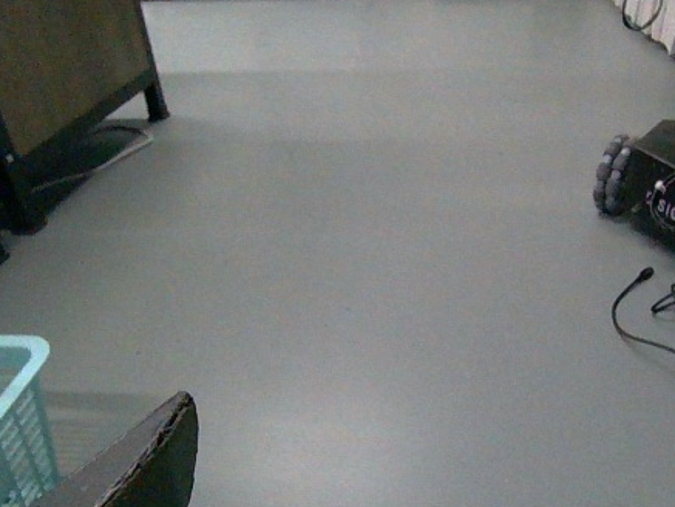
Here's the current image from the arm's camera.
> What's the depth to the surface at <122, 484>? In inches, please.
about 3.1 inches
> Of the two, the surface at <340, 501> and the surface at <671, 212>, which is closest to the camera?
the surface at <340, 501>
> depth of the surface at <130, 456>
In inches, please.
about 3.2 inches
